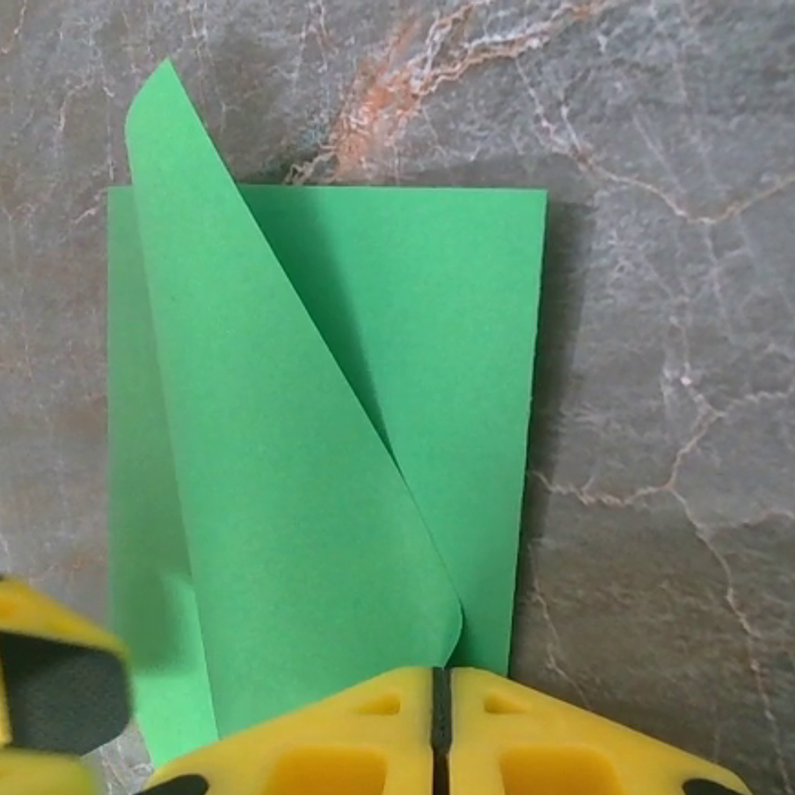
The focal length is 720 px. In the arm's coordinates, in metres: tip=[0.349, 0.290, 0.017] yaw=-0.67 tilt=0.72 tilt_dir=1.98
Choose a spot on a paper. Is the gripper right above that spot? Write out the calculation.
Paper: pixel (348, 366)
Going straight down, the gripper lands at: (456, 696)
Offset right in the picture ≈ -0.016 m
Offset up in the picture ≈ 0.044 m
Picture right, in the arm's axes = (cos(yaw), sin(yaw)) = (cos(-0.67), sin(-0.67)) = (0.784, -0.621)
Picture up, in the arm's axes = (-sin(yaw), cos(yaw)) = (0.621, 0.784)
Move = offset right × picture right + offset up × picture up = -0.016 × (0.784, -0.621) + 0.044 × (0.621, 0.784) = (0.015, 0.044) m
New position = tip + move = (0.349, 0.290) + (0.015, 0.044) = (0.364, 0.334) m
Distance to move = √(0.015² + 0.044²) = 0.046 m
Lined up (within 0.02 m)? 0.046 ≥ 0.02, so no
